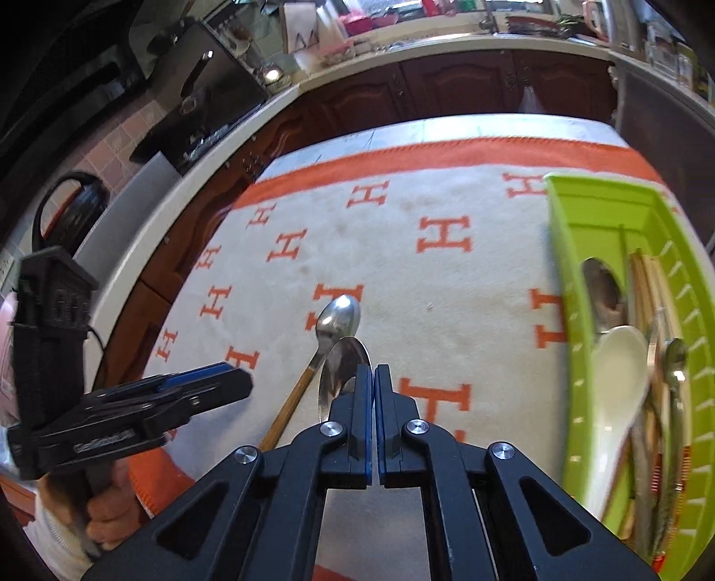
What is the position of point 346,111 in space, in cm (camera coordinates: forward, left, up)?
(78.5, 8.3, 69.3)

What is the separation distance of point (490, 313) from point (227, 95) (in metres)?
1.06

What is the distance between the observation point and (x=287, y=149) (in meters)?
0.72

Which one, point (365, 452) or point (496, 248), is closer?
point (365, 452)

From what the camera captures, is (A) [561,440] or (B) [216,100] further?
(B) [216,100]

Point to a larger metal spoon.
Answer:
[342,369]

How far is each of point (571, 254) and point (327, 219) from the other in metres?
0.25

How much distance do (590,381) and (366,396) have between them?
0.325ft

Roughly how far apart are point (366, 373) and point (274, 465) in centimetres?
5.4

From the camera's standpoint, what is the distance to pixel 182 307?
1.070 ft

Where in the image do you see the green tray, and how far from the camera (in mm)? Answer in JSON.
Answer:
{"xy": [577, 277], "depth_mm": 115}

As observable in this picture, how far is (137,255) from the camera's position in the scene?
0.34 metres

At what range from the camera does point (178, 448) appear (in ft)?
0.66

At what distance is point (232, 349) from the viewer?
24.2 cm

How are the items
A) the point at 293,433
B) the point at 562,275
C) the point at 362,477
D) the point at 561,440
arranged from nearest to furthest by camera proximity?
the point at 362,477 < the point at 561,440 < the point at 562,275 < the point at 293,433

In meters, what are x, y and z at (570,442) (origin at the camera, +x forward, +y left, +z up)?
(0.105, -0.108, -0.073)

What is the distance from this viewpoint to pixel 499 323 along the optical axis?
6.53 inches

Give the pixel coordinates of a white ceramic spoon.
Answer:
[621,385]

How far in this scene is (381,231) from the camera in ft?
0.82

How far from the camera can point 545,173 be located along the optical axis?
0.22m
